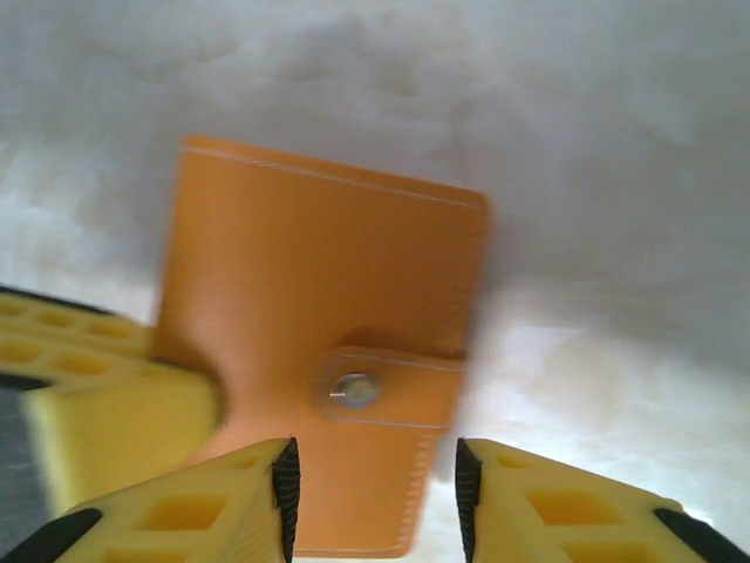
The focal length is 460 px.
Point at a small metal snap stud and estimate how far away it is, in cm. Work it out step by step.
Location: (355, 389)
Edges: (332, 390), (380, 390)
Size in pixels = 380 - 332 = 48 px
Actual size ≈ 1.2 cm
Distance = focal length · actual size / size in pixels = 460 · 1.2 / 48 = 11.5 cm
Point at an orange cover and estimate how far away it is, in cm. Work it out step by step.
Location: (313, 272)
Edges: (156, 329), (460, 383)
Size in pixels = √((460 - 156)² + (383 - 329)²) = 309 px
Actual size ≈ 7.6 cm
Distance = focal length · actual size / size in pixels = 460 · 7.6 / 309 = 11.3 cm
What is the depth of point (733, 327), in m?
0.106
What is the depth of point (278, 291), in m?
0.110
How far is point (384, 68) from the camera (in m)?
0.134
